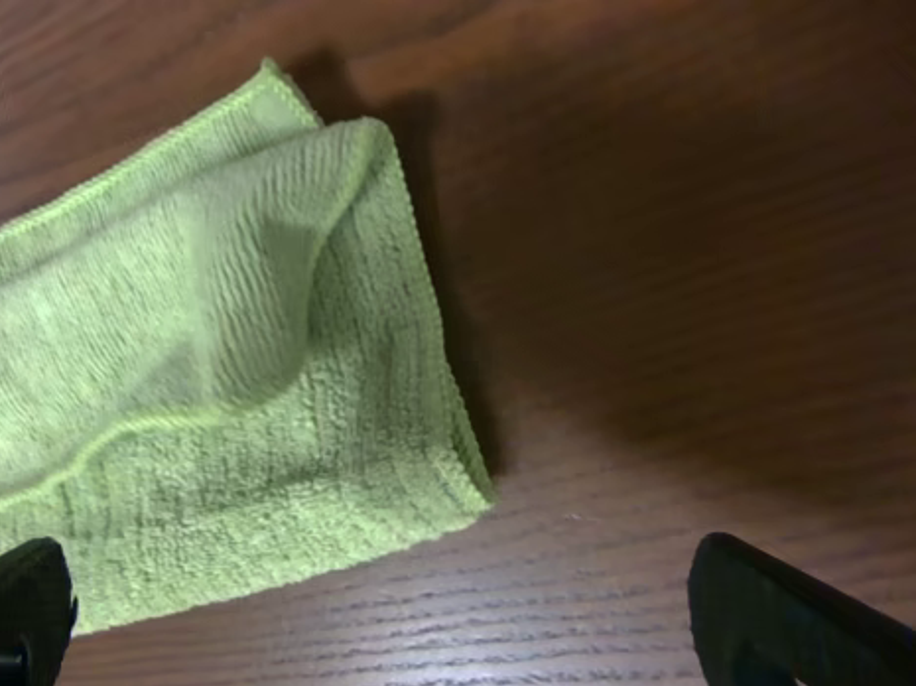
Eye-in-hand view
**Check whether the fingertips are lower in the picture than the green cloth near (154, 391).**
Yes.

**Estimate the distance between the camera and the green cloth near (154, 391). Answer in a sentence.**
I'd estimate 15.9cm.

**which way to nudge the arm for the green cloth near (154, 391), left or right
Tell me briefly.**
Confirmed: left.

